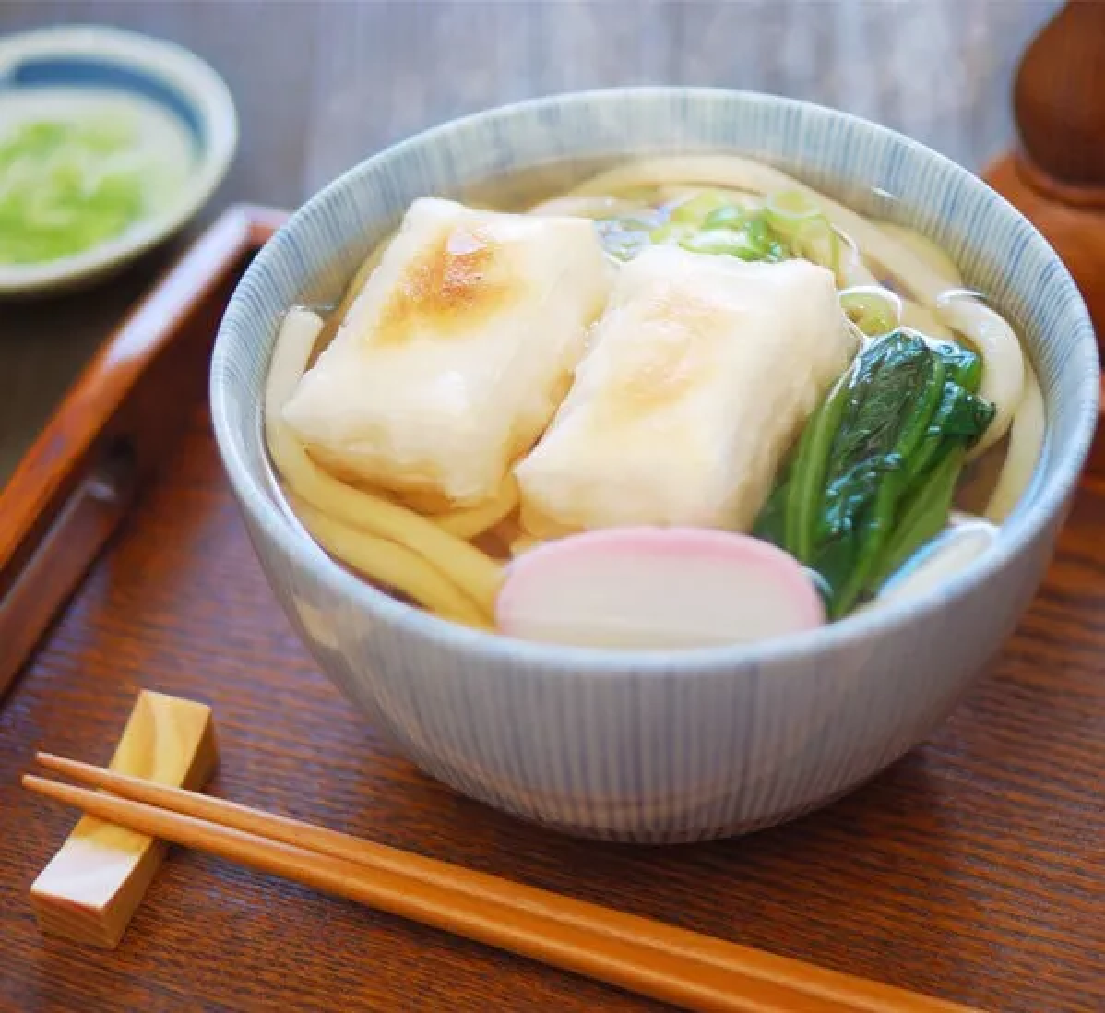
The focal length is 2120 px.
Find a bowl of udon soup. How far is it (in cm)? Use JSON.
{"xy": [655, 451], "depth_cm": 34.3}
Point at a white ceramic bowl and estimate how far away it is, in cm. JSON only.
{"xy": [661, 702], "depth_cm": 31.4}
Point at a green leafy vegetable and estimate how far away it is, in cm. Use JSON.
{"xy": [877, 464], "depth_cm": 36.4}
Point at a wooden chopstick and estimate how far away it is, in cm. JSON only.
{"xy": [482, 903], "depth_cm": 35.7}
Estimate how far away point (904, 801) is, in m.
0.382
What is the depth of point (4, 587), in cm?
41.7
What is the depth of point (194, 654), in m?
0.423
